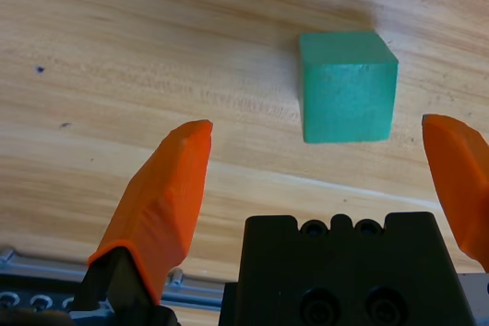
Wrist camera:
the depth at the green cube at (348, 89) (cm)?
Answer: It's 15.6 cm away.
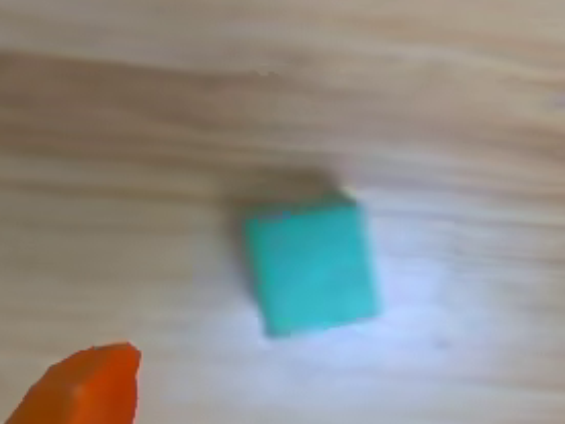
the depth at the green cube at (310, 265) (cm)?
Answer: It's 27.2 cm away.
